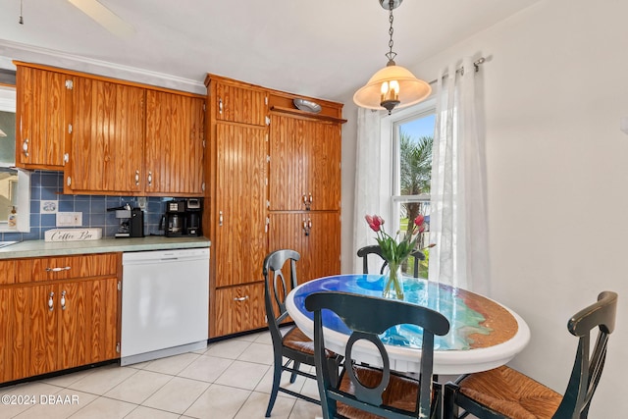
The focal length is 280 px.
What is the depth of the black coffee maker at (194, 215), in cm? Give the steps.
Edges: (193, 198), (193, 235)
Physical size ≈ 37.5 cm
Size in the image = 235 - 198 = 37 px
Distance from the camera = focal length × physical size / size in the image = 280 × 37.5 / 37 = 283.8 cm
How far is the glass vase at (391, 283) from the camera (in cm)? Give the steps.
Edges: (398, 265), (395, 299)
Physical size ≈ 18.1 cm
Size in the image = √((398 - 395)² + (299 - 265)²) = 34 px
Distance from the camera = focal length × physical size / size in the image = 280 × 18.1 / 34 = 149.1 cm
